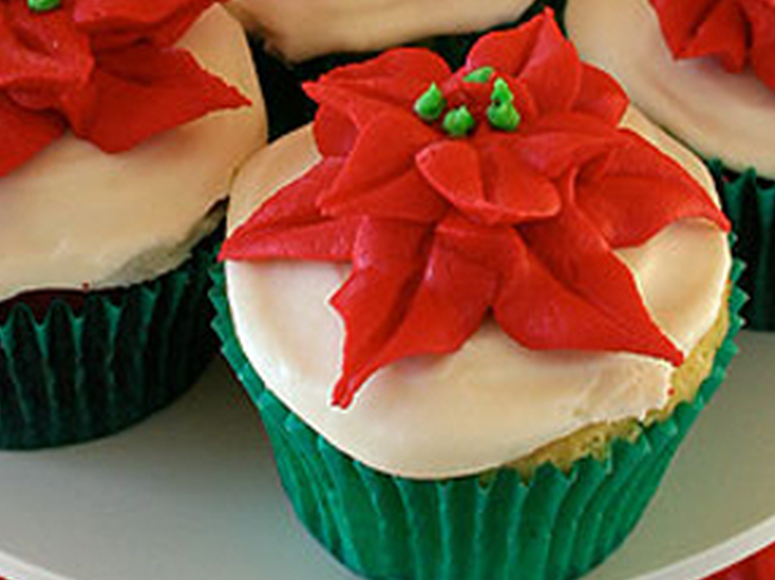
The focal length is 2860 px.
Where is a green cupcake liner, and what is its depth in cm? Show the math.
Position in the image: (468, 508)
Endpoints: (284, 486), (646, 503)
Apparent size = sqrt((646 - 284)**2 + (503 - 486)**2) = 362 px
Physical size ~ 5.0 cm
Depth = focal length * physical size / apparent size = 2860 * 5.0 / 362 = 39.5 cm
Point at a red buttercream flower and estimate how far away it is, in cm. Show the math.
Position in the image: (476, 200)
Endpoints: (228, 238), (708, 195)
Apparent size = sqrt((708 - 228)**2 + (238 - 195)**2) = 482 px
Physical size ~ 6.5 cm
Depth = focal length * physical size / apparent size = 2860 * 6.5 / 482 = 38.6 cm
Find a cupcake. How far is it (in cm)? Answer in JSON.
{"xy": [20, 163], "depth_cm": 40.0}
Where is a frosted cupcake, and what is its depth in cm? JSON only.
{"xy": [473, 311], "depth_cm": 38.0}
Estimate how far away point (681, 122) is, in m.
0.42
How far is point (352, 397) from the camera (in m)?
0.38
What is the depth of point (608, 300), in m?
0.38
